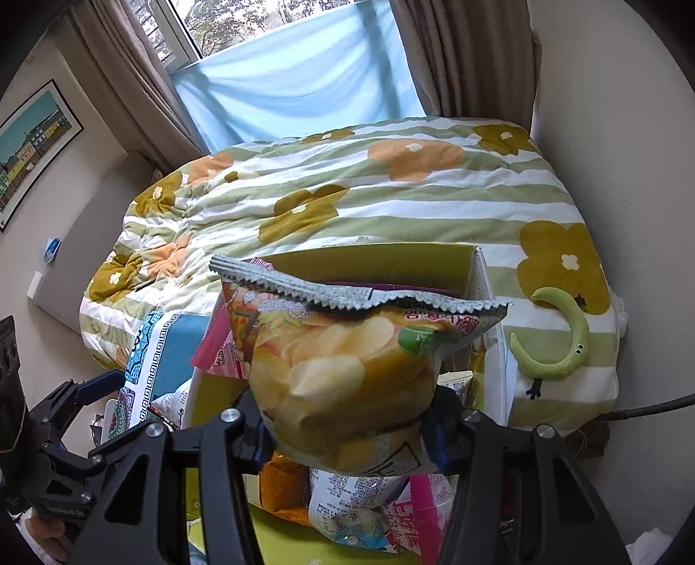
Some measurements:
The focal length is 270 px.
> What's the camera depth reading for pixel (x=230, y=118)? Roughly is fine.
116 cm
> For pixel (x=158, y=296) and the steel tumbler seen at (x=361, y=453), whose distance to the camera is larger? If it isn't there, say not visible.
not visible
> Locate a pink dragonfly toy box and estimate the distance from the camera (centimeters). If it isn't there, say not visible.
not visible
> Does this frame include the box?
Yes
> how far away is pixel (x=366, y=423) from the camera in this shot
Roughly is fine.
8 cm
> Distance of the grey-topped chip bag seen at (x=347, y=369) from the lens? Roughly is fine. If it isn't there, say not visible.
7 cm
